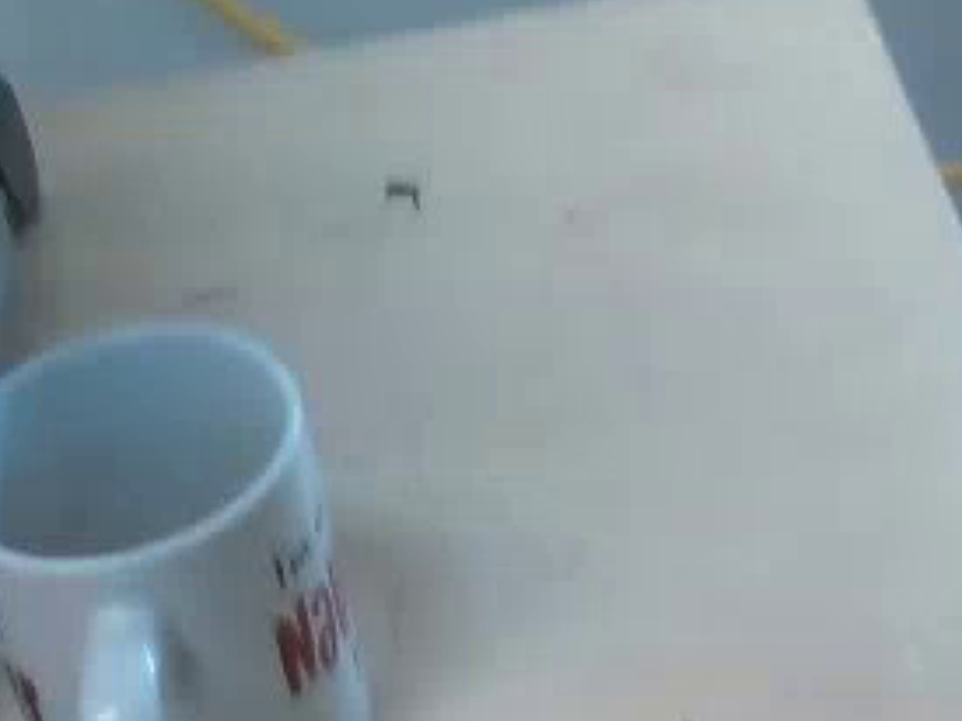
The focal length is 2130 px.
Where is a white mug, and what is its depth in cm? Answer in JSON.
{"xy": [127, 488], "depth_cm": 51.0}
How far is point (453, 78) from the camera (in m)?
0.735
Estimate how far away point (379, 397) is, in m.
0.612
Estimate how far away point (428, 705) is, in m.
0.517
